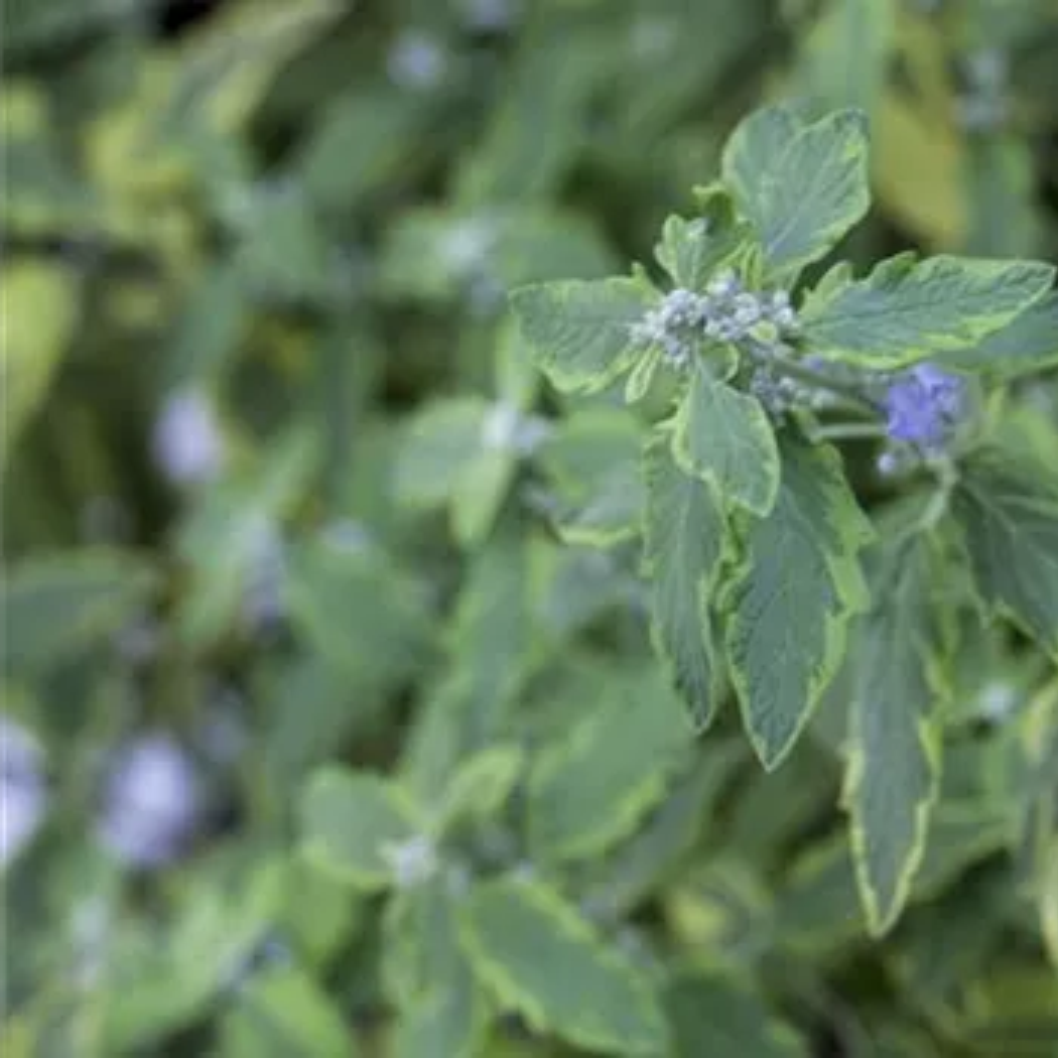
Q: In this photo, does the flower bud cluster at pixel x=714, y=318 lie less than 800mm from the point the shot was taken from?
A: Yes.
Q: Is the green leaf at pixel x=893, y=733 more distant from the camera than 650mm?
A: No.
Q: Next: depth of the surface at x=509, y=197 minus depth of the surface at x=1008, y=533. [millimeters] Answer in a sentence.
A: The gap is 214mm.
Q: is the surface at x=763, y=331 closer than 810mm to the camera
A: Yes.
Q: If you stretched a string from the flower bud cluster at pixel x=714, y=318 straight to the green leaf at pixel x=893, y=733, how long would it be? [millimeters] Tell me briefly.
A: Around 65mm.
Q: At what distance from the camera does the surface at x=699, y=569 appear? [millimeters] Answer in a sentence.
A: The surface at x=699, y=569 sits about 408mm away.
